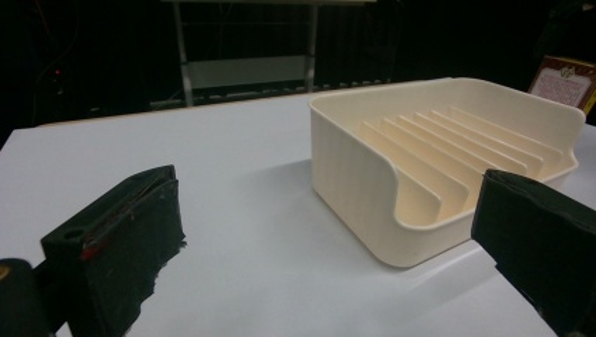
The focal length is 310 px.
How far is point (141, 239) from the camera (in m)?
0.070
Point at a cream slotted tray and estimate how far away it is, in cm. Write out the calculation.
Location: (411, 138)
Endpoints: (314, 185), (574, 156)
Span in pixels = √((574 - 314)² + (185 - 156)²) = 262 px
True span ≈ 24.2 cm
Distance = focal length · true span / span in pixels = 310 · 24.2 / 262 = 28.6 cm
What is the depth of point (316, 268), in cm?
22.5
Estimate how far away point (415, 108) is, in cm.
33.2
